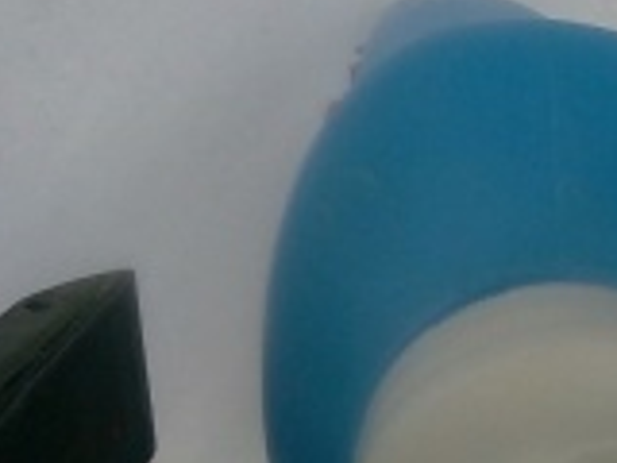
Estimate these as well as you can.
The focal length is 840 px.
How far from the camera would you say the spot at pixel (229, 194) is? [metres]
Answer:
~0.238 m
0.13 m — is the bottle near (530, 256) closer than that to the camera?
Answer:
yes
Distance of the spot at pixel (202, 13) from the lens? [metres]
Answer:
~0.227 m
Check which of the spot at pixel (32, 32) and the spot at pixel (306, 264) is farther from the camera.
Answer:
the spot at pixel (32, 32)
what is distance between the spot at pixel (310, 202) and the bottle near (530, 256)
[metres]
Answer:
~0.022 m
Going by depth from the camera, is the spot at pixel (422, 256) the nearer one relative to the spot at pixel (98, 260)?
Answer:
yes
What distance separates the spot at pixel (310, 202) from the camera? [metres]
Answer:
~0.077 m
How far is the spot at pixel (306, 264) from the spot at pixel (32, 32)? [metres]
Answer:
~0.181 m
